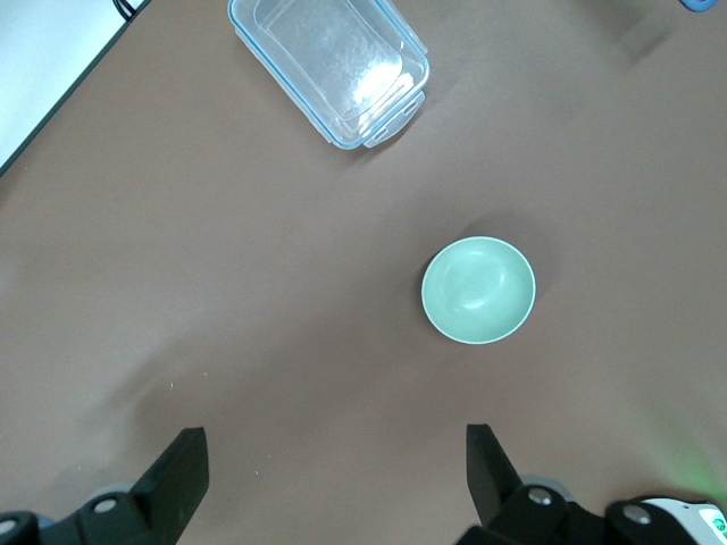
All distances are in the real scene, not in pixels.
The straight-line distance between pixel column 310, row 149 and pixel column 621, row 316 is 0.451 m.
Along the camera's viewing axis, the green bowl at column 477, row 290 is 0.560 m out.
Measured in 3D, the distance from pixel column 449, row 203 to the green bowl at column 477, row 290 is 0.115 m.
The image puts pixel column 402, row 291 at a depth of 0.582 m.
Relative to the camera, pixel column 621, row 316 sits at a depth of 0.563 m.
The range from the camera to pixel column 215, row 298 is 0.609 m.
The range from the camera to pixel column 310, row 149 is 0.547 m.
